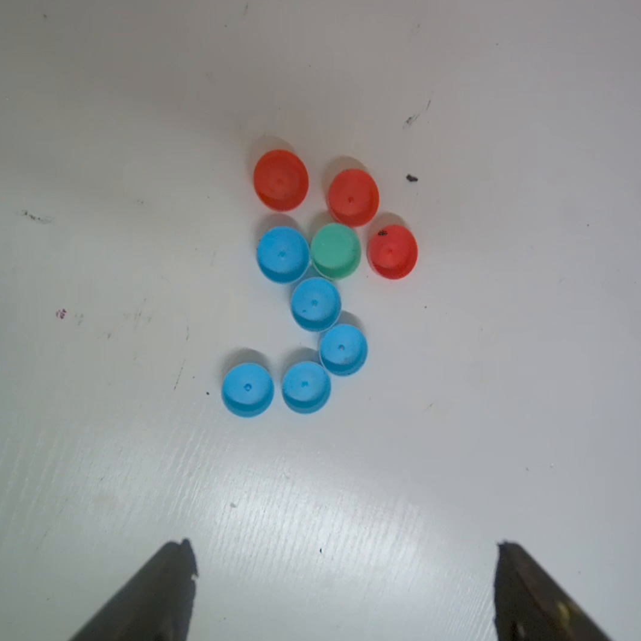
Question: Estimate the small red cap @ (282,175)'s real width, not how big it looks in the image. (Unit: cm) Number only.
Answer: 2.6

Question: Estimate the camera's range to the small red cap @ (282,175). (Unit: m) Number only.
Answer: 0.196

